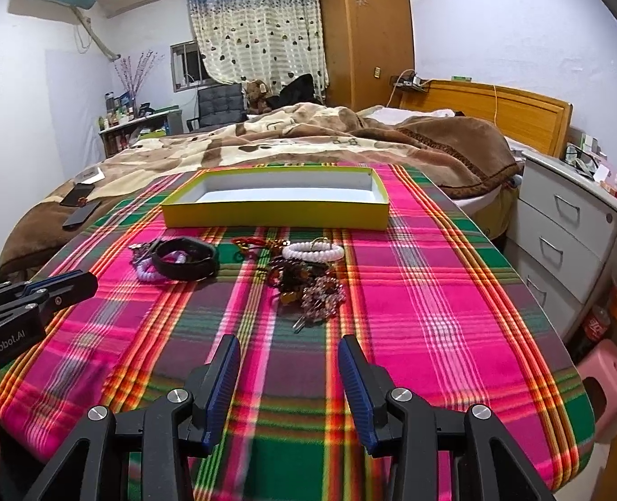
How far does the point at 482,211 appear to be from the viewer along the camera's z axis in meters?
0.752

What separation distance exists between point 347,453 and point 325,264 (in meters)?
0.151

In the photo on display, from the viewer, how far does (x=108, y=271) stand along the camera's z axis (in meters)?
0.252

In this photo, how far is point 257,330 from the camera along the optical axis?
0.613 ft

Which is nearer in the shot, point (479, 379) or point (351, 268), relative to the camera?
point (479, 379)

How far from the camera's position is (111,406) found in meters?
0.122

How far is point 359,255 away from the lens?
0.887ft

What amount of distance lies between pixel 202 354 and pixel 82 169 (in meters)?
2.415

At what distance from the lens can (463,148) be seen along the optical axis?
0.815 m

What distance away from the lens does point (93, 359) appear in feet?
0.496

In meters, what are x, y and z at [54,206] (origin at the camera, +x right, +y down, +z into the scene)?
(-0.775, -0.161, 0.578)

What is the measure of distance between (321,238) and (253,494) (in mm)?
246

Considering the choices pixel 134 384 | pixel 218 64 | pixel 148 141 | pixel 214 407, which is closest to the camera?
pixel 214 407

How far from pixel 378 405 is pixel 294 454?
0.245 ft

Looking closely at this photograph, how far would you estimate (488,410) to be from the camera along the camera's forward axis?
62mm

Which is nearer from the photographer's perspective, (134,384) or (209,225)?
(134,384)

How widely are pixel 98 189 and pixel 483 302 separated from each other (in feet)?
3.421

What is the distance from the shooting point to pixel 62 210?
0.578 metres

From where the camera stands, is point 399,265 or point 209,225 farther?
point 209,225

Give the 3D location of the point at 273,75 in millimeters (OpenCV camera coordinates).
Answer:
(-312, -1780, 2396)

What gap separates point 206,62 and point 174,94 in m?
0.470

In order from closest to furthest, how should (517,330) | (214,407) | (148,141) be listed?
(214,407), (517,330), (148,141)

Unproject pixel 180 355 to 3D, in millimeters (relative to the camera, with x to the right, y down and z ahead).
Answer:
(-87, 71, 165)
